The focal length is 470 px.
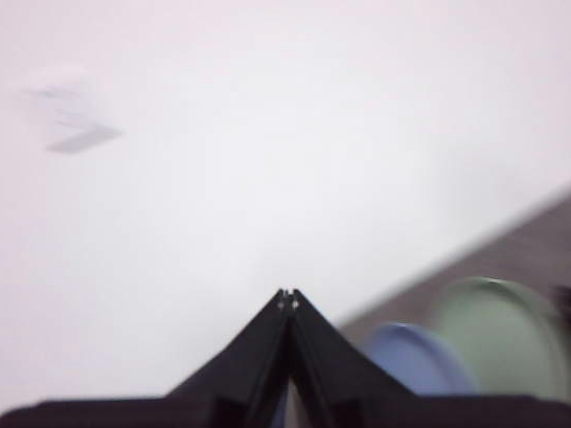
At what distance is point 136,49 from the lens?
2.261ft

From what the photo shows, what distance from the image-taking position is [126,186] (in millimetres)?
717

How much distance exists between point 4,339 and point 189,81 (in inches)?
18.33

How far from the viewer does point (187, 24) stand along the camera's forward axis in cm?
70.9

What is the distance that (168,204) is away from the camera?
744 millimetres

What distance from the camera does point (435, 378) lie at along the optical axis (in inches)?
19.49

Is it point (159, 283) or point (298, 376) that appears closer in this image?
point (298, 376)

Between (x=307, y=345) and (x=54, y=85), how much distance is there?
0.68 meters

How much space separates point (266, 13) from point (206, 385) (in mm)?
750

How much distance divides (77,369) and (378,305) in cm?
51.6

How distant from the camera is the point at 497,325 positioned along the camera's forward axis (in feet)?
1.80

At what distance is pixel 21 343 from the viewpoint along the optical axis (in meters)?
0.70

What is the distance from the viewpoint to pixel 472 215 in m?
0.98

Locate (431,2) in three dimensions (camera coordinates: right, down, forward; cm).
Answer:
(26.3, -38.2, 85.6)

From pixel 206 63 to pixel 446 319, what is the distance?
506 millimetres

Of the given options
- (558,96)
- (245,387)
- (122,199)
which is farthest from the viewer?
(558,96)

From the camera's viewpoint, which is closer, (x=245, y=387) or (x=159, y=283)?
(x=245, y=387)

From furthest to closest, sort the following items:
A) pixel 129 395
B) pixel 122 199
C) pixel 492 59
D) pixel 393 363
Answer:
1. pixel 492 59
2. pixel 129 395
3. pixel 122 199
4. pixel 393 363

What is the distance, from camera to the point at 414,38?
857mm

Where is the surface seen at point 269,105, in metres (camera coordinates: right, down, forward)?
(-0.027, -0.179, 0.777)

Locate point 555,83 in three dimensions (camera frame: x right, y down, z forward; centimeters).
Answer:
(56.7, -27.5, 99.6)

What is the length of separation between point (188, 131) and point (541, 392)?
0.57 m
